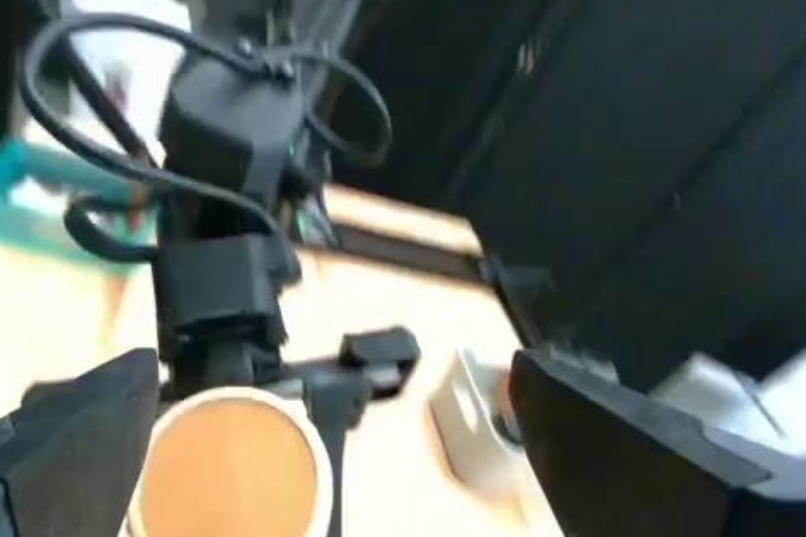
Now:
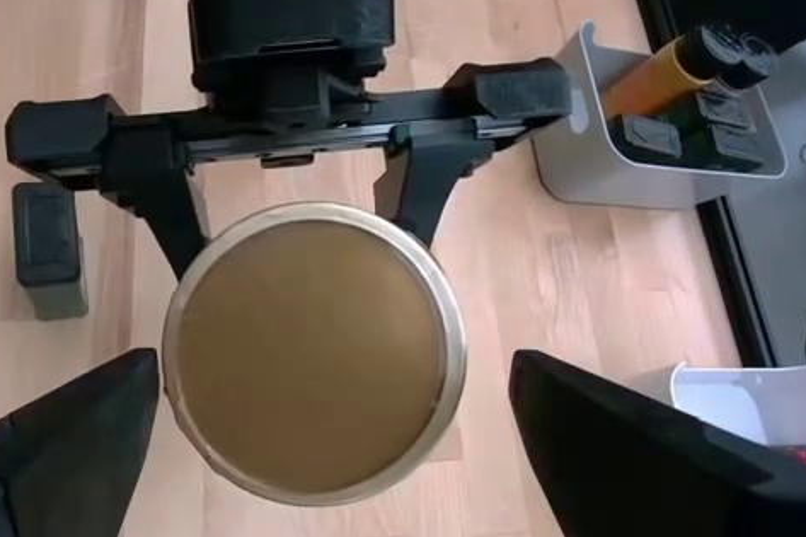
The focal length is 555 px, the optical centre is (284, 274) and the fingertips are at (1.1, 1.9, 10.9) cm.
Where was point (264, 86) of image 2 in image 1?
[208, 356]
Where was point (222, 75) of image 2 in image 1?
[177, 346]
